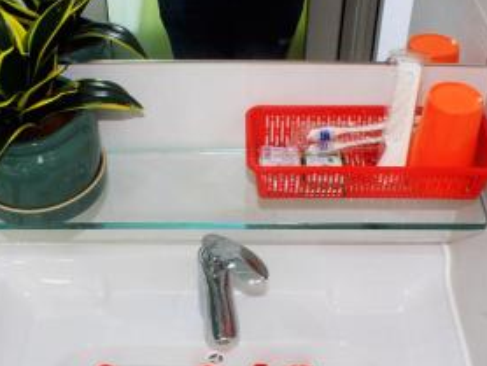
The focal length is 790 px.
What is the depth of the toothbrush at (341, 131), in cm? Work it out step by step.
Opposite edges: (306, 137), (386, 122)
True span across the view ≈ 10.9 cm
Span in the image = √((386 - 306)² + (137 - 122)²) = 81 px
Depth = focal length · true span / span in the image = 790 · 10.9 / 81 = 106.3 cm
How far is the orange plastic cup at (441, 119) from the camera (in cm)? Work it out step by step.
Opposite edges: (445, 81), (445, 167)
True span across the view ≈ 10.7 cm
Span in the image = 167 - 81 = 86 px
Depth = focal length · true span / span in the image = 790 · 10.7 / 86 = 98.3 cm
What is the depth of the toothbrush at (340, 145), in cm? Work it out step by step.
Opposite edges: (306, 150), (384, 141)
True span across the view ≈ 10.5 cm
Span in the image = √((384 - 306)² + (150 - 141)²) = 79 px
Depth = focal length · true span / span in the image = 790 · 10.5 / 79 = 105.0 cm
